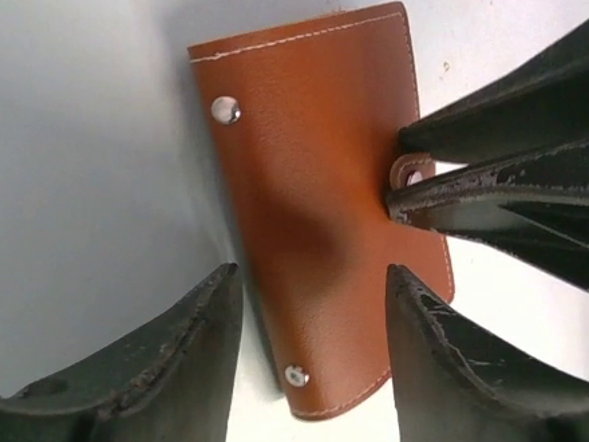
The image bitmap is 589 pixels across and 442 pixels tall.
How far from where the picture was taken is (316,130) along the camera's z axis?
148 millimetres

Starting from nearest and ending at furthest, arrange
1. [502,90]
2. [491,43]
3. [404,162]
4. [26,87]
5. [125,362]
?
[125,362] < [26,87] < [502,90] < [404,162] < [491,43]

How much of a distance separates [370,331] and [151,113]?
8.6 centimetres

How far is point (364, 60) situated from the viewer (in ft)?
0.509

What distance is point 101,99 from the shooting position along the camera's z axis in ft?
0.409

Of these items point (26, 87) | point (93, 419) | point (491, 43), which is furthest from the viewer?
point (491, 43)

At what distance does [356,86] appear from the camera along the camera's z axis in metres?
0.154

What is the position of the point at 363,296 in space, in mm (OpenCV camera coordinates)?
(20, 21, 164)

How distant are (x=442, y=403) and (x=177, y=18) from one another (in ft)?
0.348

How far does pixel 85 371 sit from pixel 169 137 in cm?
6.9

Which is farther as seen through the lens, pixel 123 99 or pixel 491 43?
pixel 491 43

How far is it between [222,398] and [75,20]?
0.272 feet

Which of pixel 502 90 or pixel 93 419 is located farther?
pixel 502 90

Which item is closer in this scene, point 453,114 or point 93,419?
point 93,419

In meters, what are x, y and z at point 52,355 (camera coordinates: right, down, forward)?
(-0.049, 0.028, 0.120)

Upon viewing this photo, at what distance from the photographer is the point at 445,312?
4.23 inches

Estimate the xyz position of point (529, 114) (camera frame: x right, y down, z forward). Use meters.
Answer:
(0.057, -0.026, 0.137)

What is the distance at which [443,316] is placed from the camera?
10.5 centimetres

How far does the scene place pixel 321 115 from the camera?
0.486 feet

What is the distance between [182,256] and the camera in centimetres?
14.2

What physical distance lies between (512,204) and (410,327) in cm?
4.7

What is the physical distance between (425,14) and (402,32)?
64 mm

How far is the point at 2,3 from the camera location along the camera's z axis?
0.109 metres
